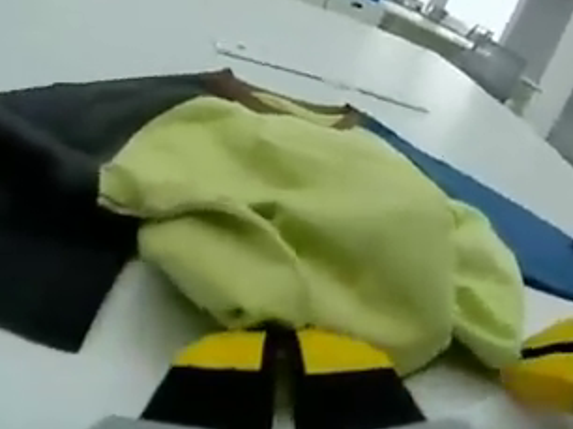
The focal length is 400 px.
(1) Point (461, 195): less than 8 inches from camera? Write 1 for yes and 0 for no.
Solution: 0
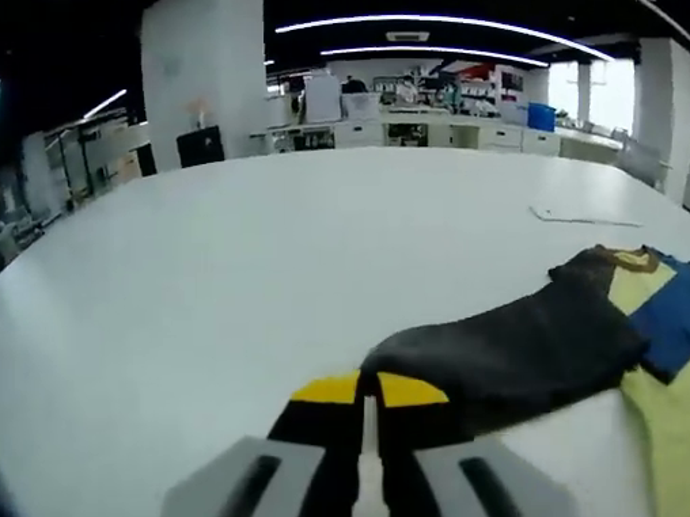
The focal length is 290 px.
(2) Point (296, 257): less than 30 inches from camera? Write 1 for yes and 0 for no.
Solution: 1
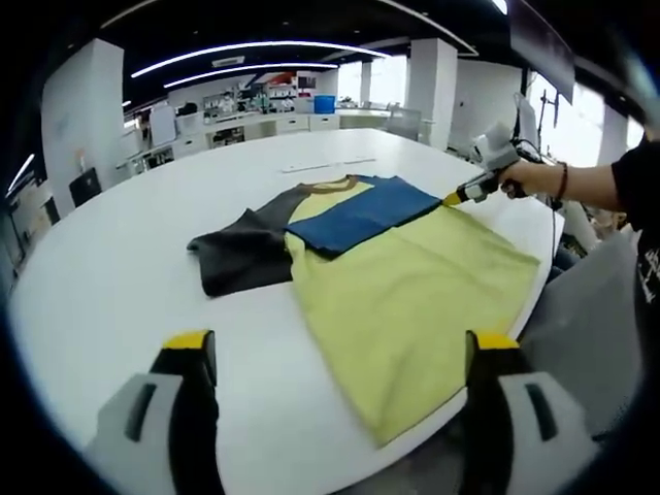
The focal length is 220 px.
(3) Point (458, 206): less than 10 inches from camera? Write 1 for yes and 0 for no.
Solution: 0
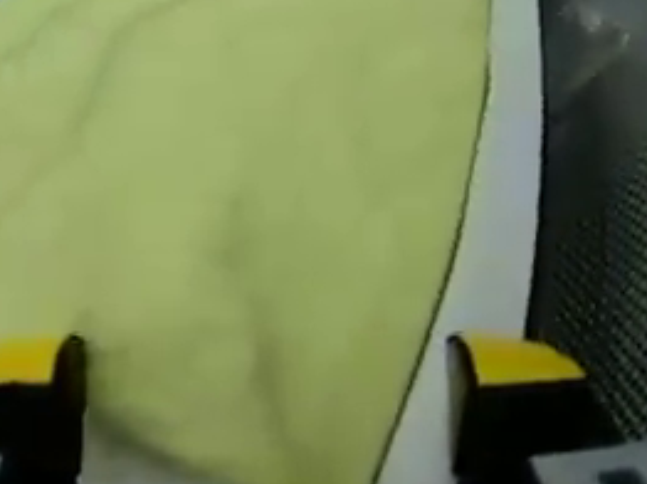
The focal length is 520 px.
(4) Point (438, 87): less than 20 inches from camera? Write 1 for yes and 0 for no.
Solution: 1
